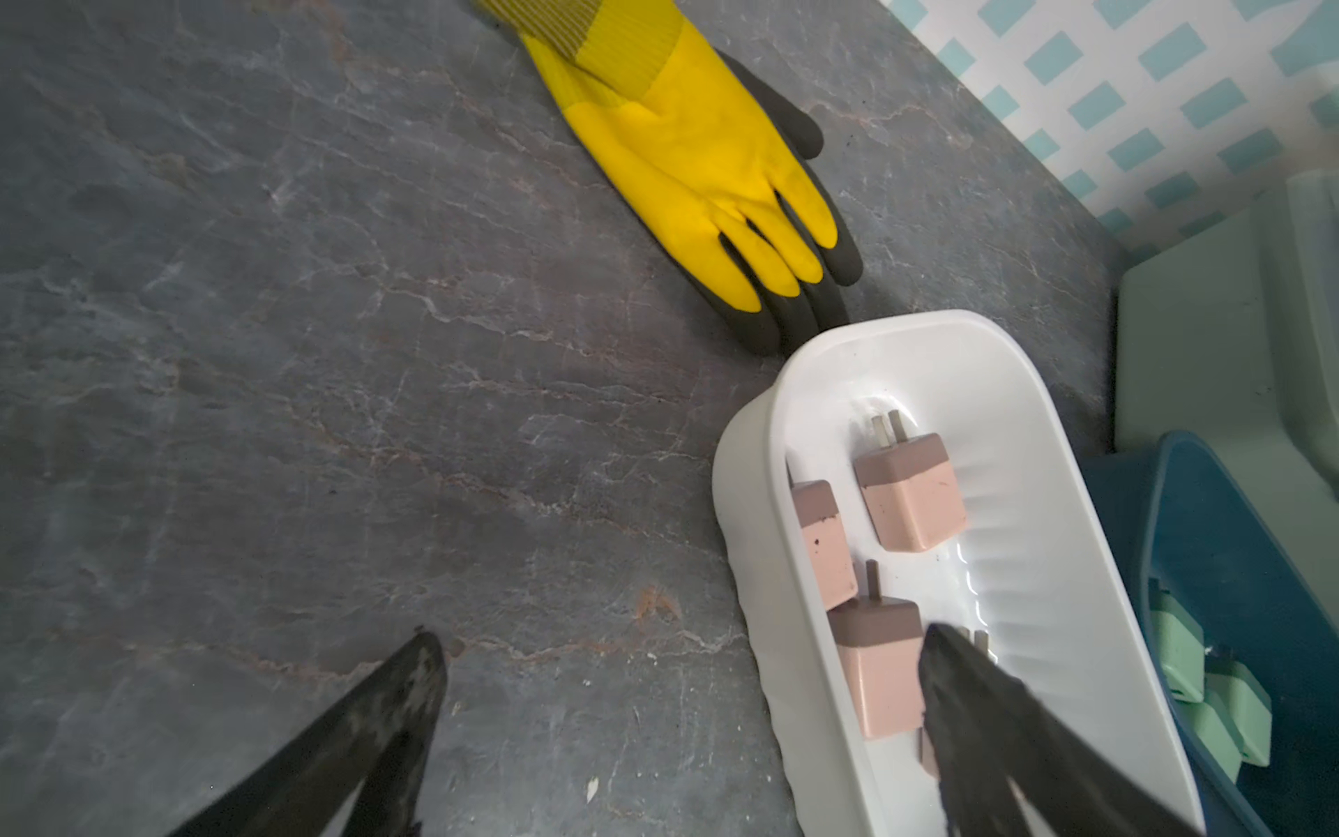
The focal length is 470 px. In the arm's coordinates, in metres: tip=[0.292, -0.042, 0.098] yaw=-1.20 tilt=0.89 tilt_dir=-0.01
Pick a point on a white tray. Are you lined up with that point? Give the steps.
White tray: pixel (1025, 579)
Going straight down, the gripper lands at: (575, 633)
Error right in the image ~ 0.218 m
Error up in the image ~ 0.017 m
Image right, in the arm's axes = (cos(yaw), sin(yaw)) = (cos(-1.20), sin(-1.20)) = (0.362, -0.932)
Image up, in the arm's axes = (-sin(yaw), cos(yaw)) = (0.932, 0.362)
Move = error right * image right + error up * image up = 0.218 * (0.362, -0.932) + 0.017 * (0.932, 0.362) = (0.095, -0.197) m
Goal = tip + move = (0.292, -0.042) + (0.095, -0.197) = (0.387, -0.239) m
Distance to move = sqrt(0.095**2 + (-0.197)**2) = 0.219 m
Lined up (within 0.02 m)? 0.219 >= 0.02, so no
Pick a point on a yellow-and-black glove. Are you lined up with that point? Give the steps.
Yellow-and-black glove: pixel (676, 120)
Going straight down, the gripper lands at: (575, 633)
Error right in the image ~ 0.026 m
Error up in the image ~ 0.209 m
Image right, in the arm's axes = (cos(yaw), sin(yaw)) = (cos(-1.20), sin(-1.20)) = (0.362, -0.932)
Image up, in the arm's axes = (-sin(yaw), cos(yaw)) = (0.932, 0.362)
Move = error right * image right + error up * image up = 0.026 * (0.362, -0.932) + 0.209 * (0.932, 0.362) = (0.204, 0.051) m
Goal = tip + move = (0.292, -0.042) + (0.204, 0.051) = (0.496, 0.009) m
Distance to move = sqrt(0.204**2 + 0.051**2) = 0.210 m
Lined up (within 0.02 m)? 0.210 >= 0.02, so no
